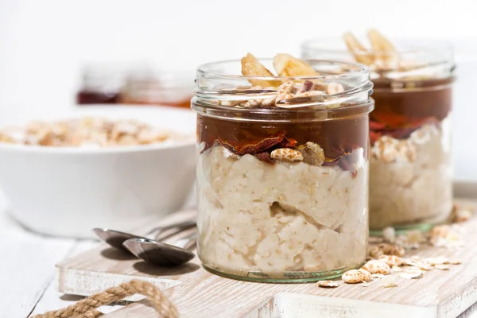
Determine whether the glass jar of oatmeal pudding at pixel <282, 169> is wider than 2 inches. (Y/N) Y
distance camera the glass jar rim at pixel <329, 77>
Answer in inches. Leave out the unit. 21.8
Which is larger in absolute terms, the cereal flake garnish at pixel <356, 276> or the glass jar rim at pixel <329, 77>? glass jar rim
